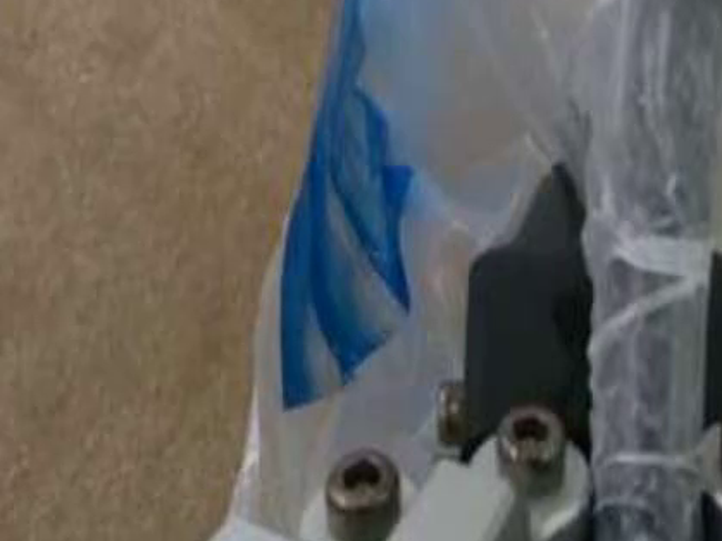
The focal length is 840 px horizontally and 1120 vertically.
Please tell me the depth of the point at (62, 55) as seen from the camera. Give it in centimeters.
48.1

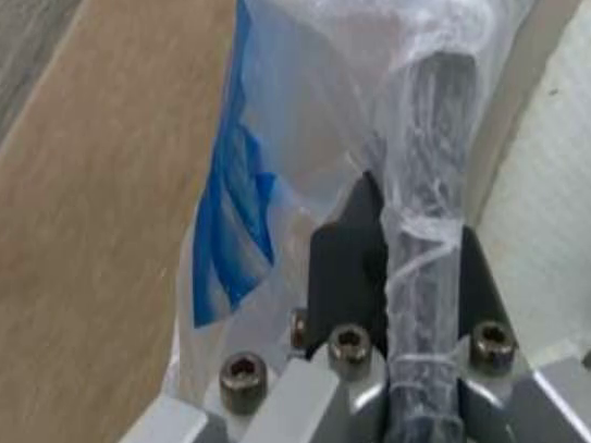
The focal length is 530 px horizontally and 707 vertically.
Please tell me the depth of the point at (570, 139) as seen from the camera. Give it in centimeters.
13.9

